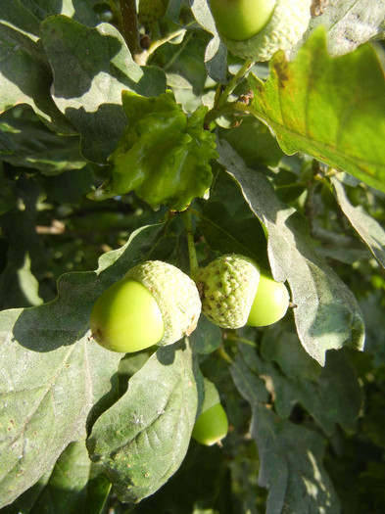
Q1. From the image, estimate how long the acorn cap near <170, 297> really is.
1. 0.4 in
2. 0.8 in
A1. 2.

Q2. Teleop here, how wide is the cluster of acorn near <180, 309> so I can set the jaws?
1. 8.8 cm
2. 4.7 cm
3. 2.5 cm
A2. 2.

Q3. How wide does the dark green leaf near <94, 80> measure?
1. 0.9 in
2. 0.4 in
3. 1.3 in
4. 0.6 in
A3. 3.

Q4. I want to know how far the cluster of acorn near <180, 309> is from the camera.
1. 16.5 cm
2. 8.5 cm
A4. 1.

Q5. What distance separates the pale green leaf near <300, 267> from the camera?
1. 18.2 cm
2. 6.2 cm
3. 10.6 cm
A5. 1.

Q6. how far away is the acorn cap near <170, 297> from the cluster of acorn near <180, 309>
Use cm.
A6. 0.4 cm

